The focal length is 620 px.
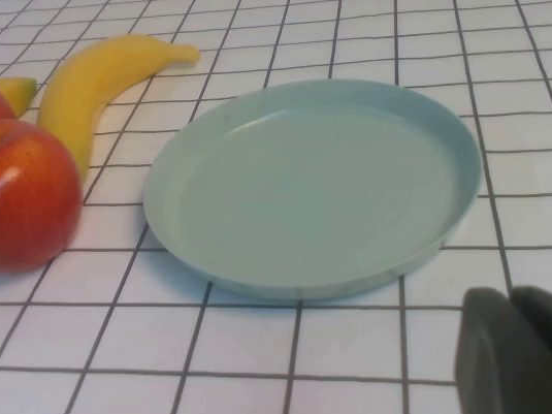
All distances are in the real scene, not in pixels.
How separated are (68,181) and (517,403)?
295 millimetres

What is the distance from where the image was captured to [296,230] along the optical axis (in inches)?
13.49

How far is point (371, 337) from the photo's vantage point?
0.284 meters

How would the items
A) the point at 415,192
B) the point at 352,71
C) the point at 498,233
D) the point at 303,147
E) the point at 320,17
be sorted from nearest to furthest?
the point at 498,233 < the point at 415,192 < the point at 303,147 < the point at 352,71 < the point at 320,17

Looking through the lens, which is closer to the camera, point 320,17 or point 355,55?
point 355,55

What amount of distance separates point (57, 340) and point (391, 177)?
0.203m

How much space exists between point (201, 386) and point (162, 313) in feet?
0.168

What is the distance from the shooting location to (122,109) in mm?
477

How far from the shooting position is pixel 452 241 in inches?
12.75

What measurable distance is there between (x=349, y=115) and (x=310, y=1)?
216 millimetres

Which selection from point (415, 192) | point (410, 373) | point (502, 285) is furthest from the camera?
point (415, 192)

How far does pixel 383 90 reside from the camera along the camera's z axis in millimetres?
415

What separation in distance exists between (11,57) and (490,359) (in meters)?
0.593

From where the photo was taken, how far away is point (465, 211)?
0.322 metres

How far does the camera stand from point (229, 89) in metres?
0.482

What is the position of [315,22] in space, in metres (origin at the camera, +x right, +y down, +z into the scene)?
(0.034, -0.162, 0.554)

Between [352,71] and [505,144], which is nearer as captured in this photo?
[505,144]

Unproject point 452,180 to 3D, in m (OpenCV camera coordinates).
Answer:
(0.100, -0.015, 0.356)

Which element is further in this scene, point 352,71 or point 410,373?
point 352,71

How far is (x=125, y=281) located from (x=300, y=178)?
0.393 feet

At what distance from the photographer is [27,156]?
1.038 ft

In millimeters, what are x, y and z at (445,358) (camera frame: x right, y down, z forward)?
(73, 65, 270)

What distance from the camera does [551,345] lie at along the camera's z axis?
9.3cm
